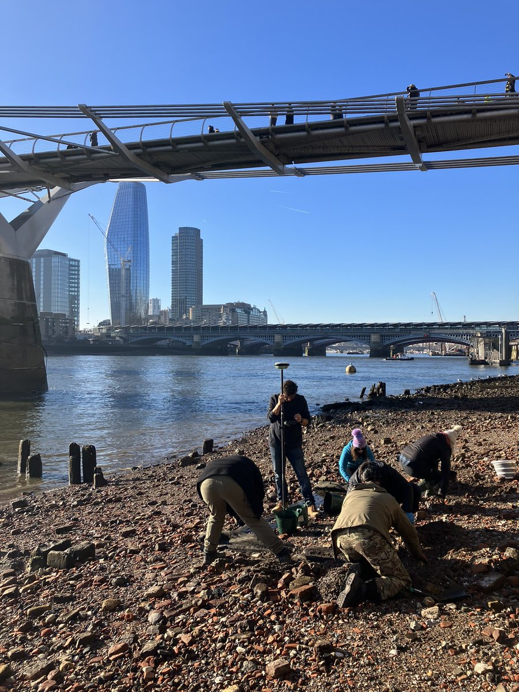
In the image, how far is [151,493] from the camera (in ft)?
35.3

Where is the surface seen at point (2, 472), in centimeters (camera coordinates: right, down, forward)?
(-786, 387, 1544)

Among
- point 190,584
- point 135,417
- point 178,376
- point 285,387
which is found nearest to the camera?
point 190,584

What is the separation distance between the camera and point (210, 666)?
407 centimetres

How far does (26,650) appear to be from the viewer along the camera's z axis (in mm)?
4816

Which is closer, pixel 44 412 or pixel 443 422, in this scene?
pixel 443 422

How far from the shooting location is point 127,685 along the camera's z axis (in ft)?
13.3

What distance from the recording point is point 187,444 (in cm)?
1906

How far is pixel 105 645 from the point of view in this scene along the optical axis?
468 centimetres

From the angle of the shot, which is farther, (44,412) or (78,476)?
(44,412)

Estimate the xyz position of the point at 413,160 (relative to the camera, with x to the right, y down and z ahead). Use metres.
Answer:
(8.27, -10.01, 27.22)

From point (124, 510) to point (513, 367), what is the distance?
251 ft

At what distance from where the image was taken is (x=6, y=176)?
4241 centimetres

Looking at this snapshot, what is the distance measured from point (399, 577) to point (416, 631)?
0.64 m

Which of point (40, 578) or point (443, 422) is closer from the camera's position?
point (40, 578)

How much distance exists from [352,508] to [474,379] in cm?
4732

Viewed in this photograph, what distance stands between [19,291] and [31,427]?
64.0 ft

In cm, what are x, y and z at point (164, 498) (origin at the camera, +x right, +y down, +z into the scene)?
(-190, 306, 1014)

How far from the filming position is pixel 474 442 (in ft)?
39.3

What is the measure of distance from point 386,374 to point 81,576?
2470 inches

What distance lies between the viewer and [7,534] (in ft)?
28.9

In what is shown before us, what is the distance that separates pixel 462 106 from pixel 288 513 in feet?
72.4

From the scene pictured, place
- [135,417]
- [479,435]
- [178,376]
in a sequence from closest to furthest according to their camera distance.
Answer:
[479,435] < [135,417] < [178,376]
